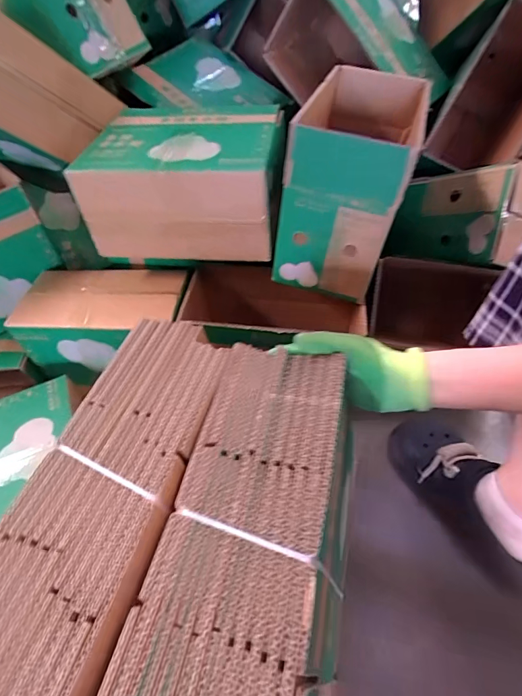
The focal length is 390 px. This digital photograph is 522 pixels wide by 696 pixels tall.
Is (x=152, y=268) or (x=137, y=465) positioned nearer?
(x=137, y=465)

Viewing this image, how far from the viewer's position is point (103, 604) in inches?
11.29

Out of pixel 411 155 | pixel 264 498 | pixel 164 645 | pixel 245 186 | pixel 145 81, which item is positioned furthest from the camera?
pixel 145 81

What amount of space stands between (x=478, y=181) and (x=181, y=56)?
604mm

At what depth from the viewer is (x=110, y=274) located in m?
0.646

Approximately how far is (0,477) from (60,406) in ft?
0.382

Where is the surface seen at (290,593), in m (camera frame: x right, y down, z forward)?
(0.021, 0.176, 0.279)

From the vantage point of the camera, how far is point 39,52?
526mm

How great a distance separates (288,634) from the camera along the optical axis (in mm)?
264

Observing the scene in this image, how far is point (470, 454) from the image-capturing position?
552 mm

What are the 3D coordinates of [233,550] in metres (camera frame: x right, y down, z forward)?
(-0.022, 0.161, 0.309)

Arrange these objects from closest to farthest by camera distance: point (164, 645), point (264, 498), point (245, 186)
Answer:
point (164, 645)
point (264, 498)
point (245, 186)

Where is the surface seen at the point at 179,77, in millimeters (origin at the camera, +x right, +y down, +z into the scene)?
(-160, -530, 762)

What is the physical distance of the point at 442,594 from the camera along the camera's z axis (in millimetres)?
518

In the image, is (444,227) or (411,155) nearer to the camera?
(411,155)

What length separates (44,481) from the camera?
1.175 feet

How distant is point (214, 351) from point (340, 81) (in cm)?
46.1

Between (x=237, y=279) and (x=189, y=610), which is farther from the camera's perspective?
(x=237, y=279)

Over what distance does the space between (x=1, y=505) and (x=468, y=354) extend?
0.570 metres

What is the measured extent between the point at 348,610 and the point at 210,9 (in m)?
1.213

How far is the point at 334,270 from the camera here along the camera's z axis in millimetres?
538

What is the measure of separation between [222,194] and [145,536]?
39.6 cm

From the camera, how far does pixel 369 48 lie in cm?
63.4
